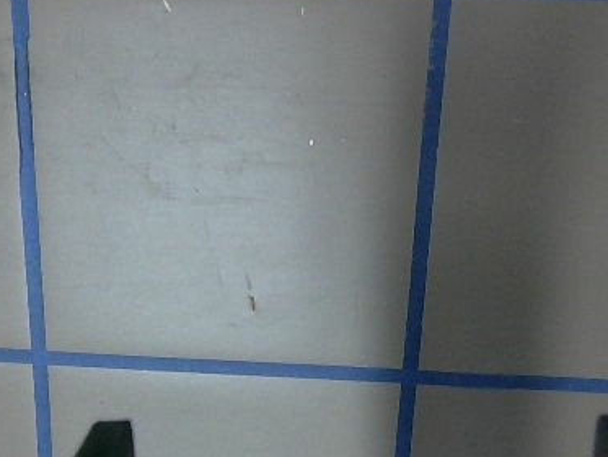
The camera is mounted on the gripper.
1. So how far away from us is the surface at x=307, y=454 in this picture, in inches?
Depth: 19.7 in.
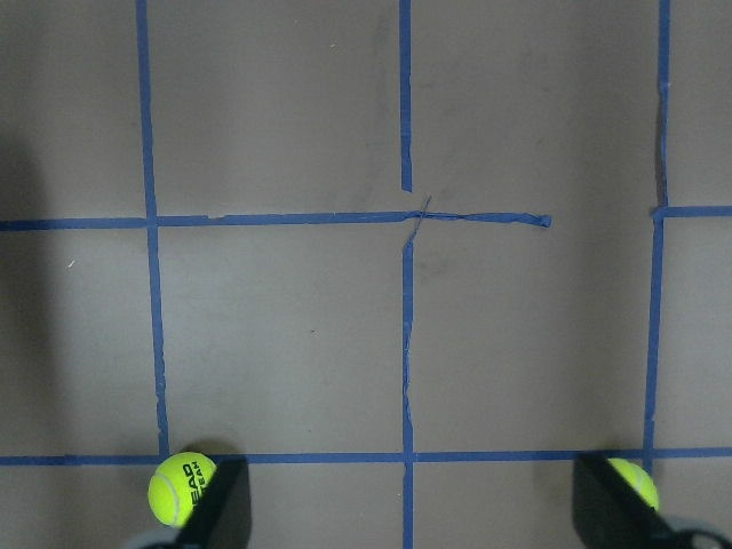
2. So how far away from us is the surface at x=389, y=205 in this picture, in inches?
Depth: 19.7 in.
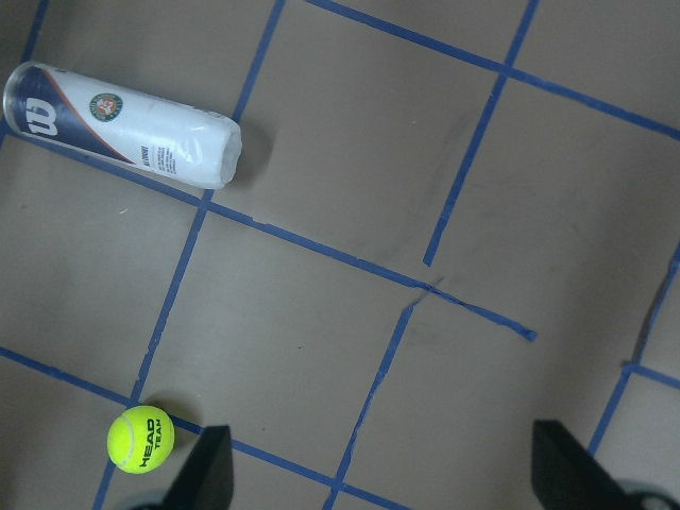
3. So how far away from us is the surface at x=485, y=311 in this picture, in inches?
Depth: 20.4 in.
